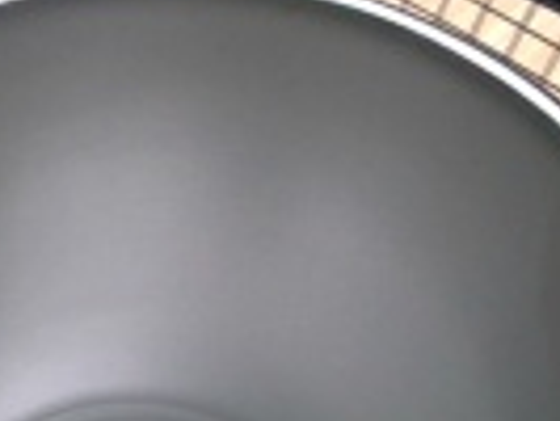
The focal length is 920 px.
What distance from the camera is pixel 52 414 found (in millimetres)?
118

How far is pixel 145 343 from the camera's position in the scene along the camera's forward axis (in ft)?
0.394

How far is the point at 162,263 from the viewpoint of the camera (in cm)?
11.7

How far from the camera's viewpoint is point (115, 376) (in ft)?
0.396

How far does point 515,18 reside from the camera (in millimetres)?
535

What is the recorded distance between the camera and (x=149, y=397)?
0.122m

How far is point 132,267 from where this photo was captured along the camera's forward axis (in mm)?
116
